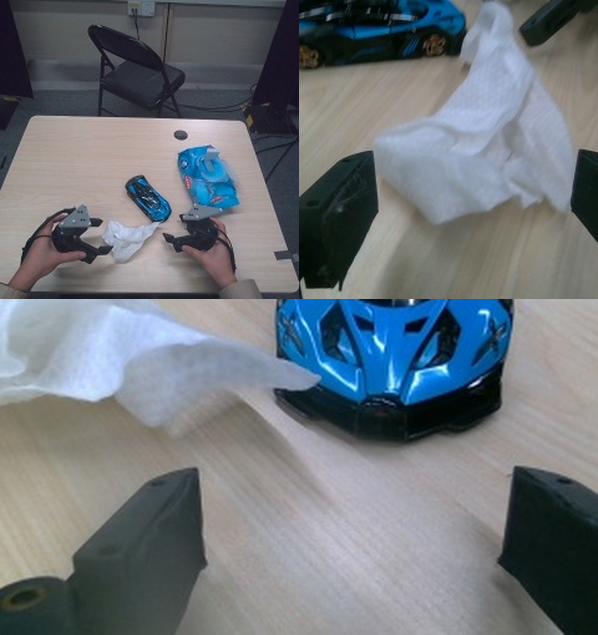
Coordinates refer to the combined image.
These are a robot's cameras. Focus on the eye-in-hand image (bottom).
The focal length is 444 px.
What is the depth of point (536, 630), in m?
0.098
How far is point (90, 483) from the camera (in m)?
0.128
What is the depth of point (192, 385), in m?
0.121
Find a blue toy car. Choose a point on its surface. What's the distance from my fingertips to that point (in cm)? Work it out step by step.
Where the fingertips would meet: pixel (349, 493), depth ≈ 11.2 cm
Blue toy car: pixel (399, 316), depth ≈ 12.2 cm
Forward = object depth - fingertip depth = 12.2 - 11.2 = 1.0 cm
Right of the fingertips ≈ 1.5 cm
Down from the fingertips ≈ -4.8 cm
Distance = √(forward² + right² + down²) = √(1.0² + 1.5² + (-4.8)²) = 5.1 cm
